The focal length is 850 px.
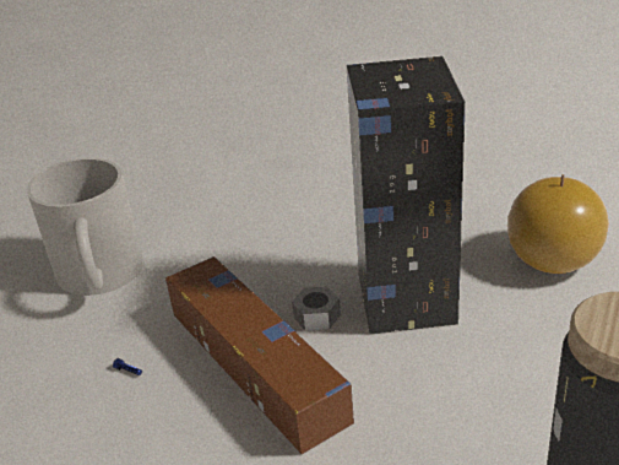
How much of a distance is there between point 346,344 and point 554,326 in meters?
0.159

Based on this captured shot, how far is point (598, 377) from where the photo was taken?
40.4 cm

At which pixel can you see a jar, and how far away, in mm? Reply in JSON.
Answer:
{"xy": [612, 418], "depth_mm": 408}

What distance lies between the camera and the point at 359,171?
0.577 m

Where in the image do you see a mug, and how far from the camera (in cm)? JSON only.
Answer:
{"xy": [86, 225], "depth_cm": 66.8}

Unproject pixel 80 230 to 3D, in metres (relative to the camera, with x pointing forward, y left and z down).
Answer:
(0.659, 0.173, -0.001)

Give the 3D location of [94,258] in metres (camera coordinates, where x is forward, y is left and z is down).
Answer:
(0.698, 0.172, 0.021)

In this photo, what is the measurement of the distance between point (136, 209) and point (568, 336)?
1.640ft

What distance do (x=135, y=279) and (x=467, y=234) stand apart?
28.8 cm

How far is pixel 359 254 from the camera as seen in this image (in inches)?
26.20

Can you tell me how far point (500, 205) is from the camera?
0.777m

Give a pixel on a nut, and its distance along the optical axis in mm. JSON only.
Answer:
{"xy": [316, 308], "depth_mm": 652}

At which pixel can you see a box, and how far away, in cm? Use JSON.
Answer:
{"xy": [262, 355], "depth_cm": 58.1}

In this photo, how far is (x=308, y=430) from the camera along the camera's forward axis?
0.548 meters

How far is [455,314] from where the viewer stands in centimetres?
64.2

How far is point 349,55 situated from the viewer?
1.077 meters

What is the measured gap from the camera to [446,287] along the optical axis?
0.626m
